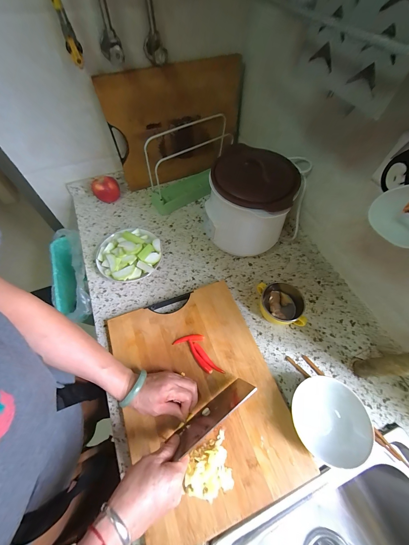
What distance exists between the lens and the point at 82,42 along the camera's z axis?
1.568ft

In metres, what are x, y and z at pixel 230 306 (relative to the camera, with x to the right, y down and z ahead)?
(0.061, 0.080, 0.518)

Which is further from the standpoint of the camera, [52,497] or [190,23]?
[190,23]

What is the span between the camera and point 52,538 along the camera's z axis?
0.394 m

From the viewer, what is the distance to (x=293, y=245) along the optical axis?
2.086 feet

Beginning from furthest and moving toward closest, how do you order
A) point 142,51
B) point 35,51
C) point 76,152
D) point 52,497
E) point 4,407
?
point 76,152 → point 142,51 → point 35,51 → point 52,497 → point 4,407

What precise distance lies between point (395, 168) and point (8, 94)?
2.626 ft

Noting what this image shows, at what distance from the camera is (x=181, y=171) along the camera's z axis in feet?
2.815

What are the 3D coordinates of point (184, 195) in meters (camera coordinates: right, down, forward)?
(-0.067, -0.257, 0.728)

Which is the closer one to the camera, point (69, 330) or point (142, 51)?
point (69, 330)

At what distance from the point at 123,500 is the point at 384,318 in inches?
21.71

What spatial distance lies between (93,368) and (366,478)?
2.138ft

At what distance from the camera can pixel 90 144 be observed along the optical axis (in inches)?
25.23

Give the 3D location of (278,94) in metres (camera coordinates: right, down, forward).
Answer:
(0.182, -0.437, 0.535)

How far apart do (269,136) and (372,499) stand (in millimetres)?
1015

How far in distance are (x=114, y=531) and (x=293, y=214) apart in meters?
0.693

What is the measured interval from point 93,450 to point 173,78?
0.836 m

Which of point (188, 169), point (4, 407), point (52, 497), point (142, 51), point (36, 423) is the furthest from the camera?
point (188, 169)

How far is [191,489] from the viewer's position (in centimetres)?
34.7

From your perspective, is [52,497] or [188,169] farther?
[188,169]

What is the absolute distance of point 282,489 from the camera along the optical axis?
35.7 cm

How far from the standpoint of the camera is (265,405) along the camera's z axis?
416mm

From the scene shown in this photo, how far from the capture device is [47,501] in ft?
0.968
